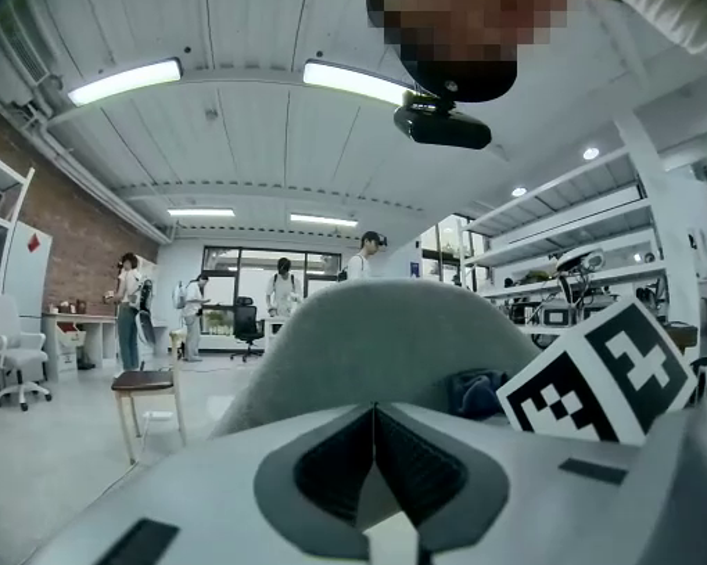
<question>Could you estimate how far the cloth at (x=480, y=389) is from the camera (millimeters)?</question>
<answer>The camera is 173 millimeters from the cloth at (x=480, y=389).</answer>
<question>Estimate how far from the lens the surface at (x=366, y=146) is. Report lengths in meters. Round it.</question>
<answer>Estimated at 2.45 meters.</answer>
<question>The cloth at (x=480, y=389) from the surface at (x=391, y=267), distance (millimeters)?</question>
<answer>My estimate is 5584 millimeters.</answer>
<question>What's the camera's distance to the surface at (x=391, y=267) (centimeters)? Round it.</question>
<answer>It's about 566 centimeters away.</answer>
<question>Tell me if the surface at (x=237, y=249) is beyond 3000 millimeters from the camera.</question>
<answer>Yep.</answer>
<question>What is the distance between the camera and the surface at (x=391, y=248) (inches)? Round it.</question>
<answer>Its depth is about 223 inches.</answer>
